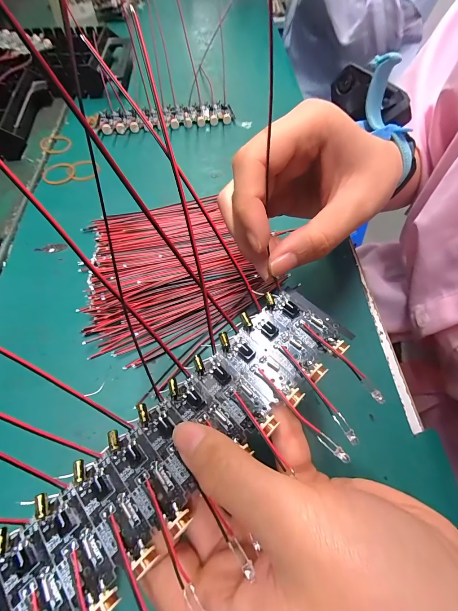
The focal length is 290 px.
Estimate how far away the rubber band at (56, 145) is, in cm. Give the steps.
Opposite edges: (40, 147), (72, 142)
Real span ≈ 3.6 cm
Apparent span = √((72 - 40)² + (147 - 142)²) = 32 px
Depth = focal length · real span / apparent span = 290 · 3.6 / 32 = 32.6 cm
